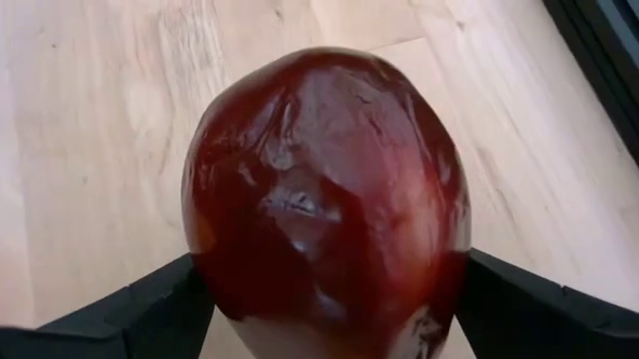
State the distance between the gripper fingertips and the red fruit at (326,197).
47 mm
